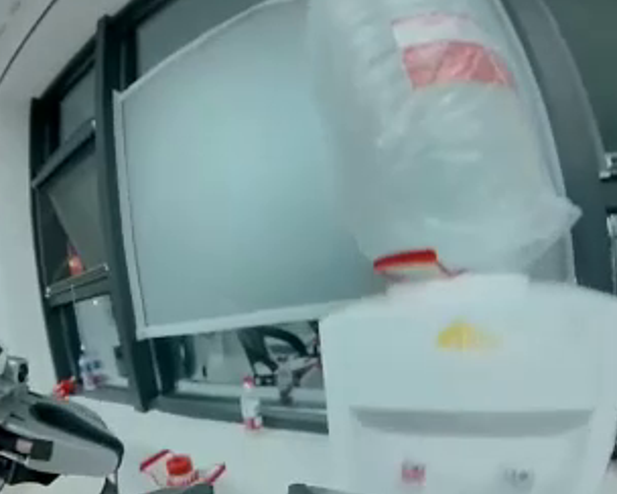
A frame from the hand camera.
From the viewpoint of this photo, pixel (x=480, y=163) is 305 millimeters away.
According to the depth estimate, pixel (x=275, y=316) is 1051 millimeters from the camera.
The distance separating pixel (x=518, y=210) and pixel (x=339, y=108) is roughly 251 millimeters.
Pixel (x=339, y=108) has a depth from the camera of 420 millimeters.
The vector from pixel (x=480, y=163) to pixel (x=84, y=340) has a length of 2132 millimeters.
